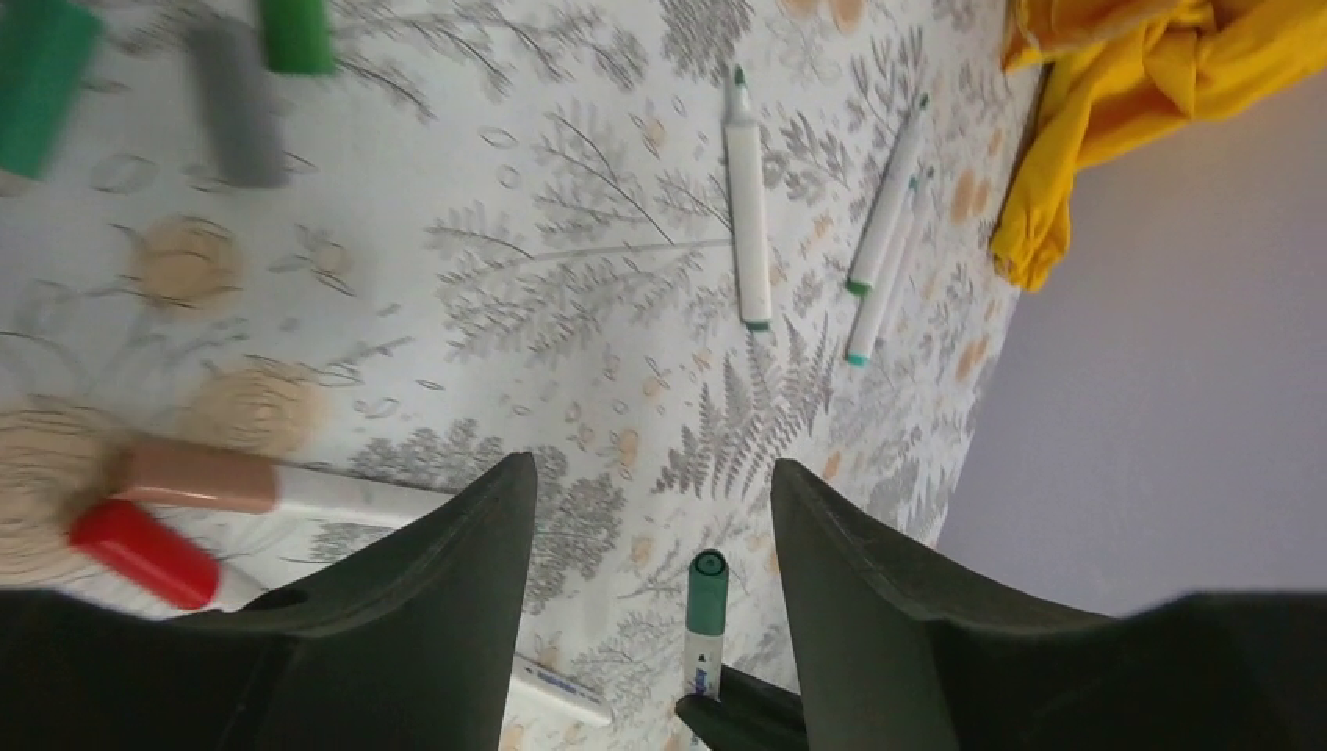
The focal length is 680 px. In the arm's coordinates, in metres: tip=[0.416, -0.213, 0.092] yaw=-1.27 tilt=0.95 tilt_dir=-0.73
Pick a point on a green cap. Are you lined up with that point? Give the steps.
Green cap: pixel (706, 574)
Spot straight below the gripper: (445, 368)
Error right in the picture ≈ 0.030 m
Error up in the picture ≈ -0.055 m
Picture right, in the arm's axes = (cos(yaw), sin(yaw)) = (cos(-1.27), sin(-1.27)) = (0.296, -0.955)
Picture up, in the arm's axes = (-sin(yaw), cos(yaw)) = (0.955, 0.296)
Move = error right × picture right + error up × picture up = 0.030 × (0.296, -0.955) + (-0.055) × (0.955, 0.296) = (-0.044, -0.045) m
Target = tip + move = (0.416, -0.213) + (-0.044, -0.045) = (0.372, -0.258) m
Distance to move = √((-0.044)² + (-0.045)²) = 0.063 m
Lined up (within 0.02 m)? 0.063 ≥ 0.02, so no
